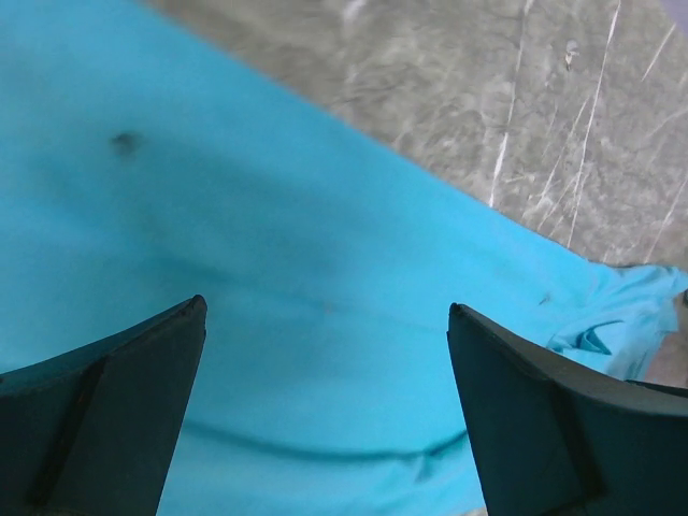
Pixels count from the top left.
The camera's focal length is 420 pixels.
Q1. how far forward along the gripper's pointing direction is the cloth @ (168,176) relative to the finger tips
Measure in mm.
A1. The along-axis distance from the fingertips to the cloth @ (168,176) works out to 68 millimeters.

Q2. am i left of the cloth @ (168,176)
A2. No.

